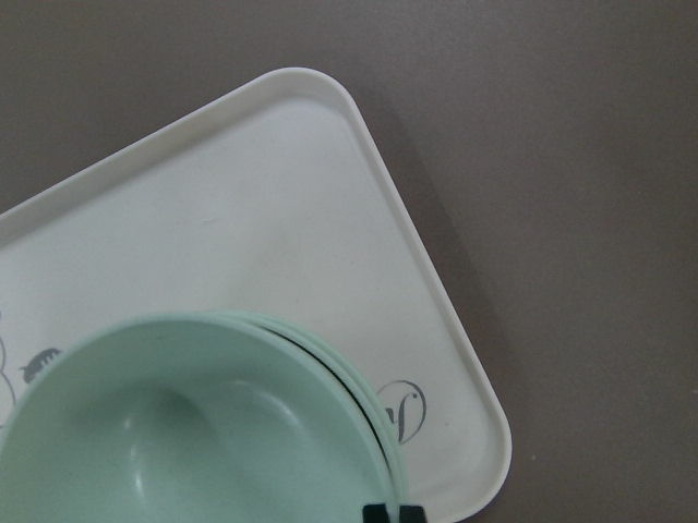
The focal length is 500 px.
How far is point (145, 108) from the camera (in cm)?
26.6
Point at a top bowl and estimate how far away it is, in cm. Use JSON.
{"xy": [197, 437], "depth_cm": 21.6}
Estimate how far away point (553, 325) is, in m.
0.227
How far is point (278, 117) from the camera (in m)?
0.252
